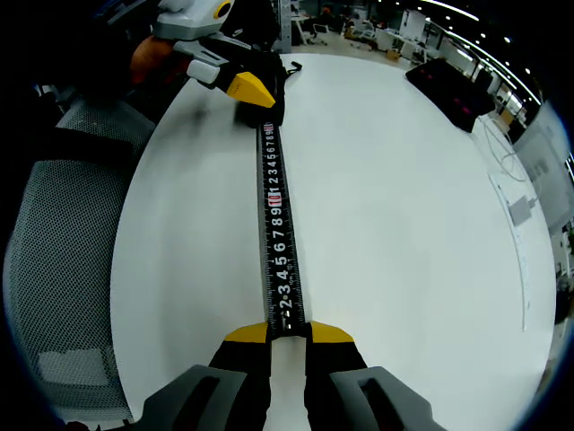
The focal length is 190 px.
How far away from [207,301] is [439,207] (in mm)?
245

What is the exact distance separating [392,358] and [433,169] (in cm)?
21.8

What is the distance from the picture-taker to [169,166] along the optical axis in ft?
0.628

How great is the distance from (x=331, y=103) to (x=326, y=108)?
0.056 feet

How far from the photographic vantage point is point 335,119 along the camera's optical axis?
20.9 cm

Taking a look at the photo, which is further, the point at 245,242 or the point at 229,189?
the point at 229,189

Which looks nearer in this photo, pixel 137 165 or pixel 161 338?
pixel 161 338

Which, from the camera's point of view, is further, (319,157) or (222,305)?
(319,157)

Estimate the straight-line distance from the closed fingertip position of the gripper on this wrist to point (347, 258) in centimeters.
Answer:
6.0

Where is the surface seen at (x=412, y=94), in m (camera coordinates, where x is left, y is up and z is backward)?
(-0.260, 0.283, -0.261)

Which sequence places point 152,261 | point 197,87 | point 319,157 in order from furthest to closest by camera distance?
1. point 197,87
2. point 319,157
3. point 152,261

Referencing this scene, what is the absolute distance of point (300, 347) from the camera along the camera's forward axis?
0.118 meters

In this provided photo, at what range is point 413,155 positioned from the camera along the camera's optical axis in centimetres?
18.7

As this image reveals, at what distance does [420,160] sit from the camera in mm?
184

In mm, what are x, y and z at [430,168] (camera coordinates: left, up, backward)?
(-177, 76, -181)

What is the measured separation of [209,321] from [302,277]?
0.266 feet

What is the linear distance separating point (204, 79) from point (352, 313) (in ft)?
0.837

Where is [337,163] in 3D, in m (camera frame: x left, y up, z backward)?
(-0.049, 0.066, -0.179)

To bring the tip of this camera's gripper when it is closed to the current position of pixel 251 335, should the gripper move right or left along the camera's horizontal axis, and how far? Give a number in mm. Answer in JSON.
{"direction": "left", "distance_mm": 23}

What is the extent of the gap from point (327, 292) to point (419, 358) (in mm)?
111

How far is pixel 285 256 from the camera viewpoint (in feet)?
0.403

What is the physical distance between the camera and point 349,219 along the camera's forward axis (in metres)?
0.156

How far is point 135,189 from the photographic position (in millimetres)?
182

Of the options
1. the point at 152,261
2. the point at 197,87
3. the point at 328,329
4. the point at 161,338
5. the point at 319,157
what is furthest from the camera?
the point at 197,87

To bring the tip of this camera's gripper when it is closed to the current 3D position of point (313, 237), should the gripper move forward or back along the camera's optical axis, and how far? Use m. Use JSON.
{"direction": "forward", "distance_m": 0.025}

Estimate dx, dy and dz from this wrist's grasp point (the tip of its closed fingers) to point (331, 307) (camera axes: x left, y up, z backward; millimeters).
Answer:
(-28, 4, -4)

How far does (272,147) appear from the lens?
16.8cm
